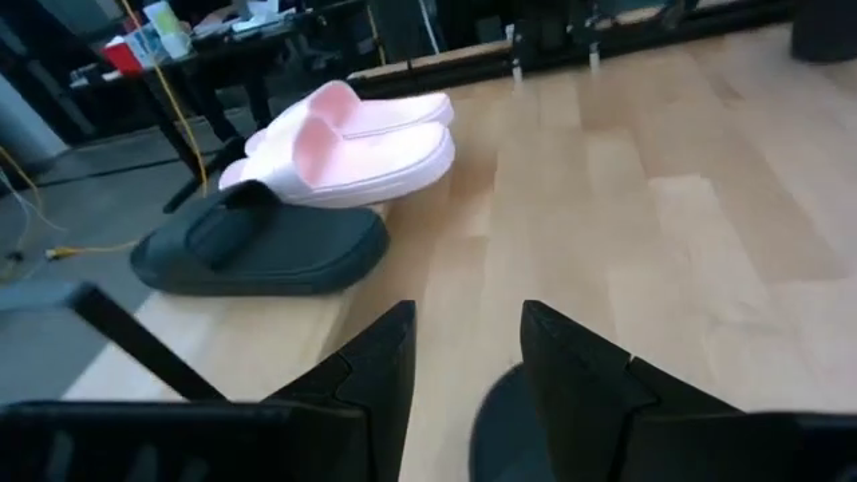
- Printing this photo line by line beginning at the top, would the pink slide at [323, 169] start printing later than the black slide at [245, 245]?
= no
- Relative to the gripper in the camera image, which side does the black slide at [245, 245] leave unoccupied, left or right?
= right
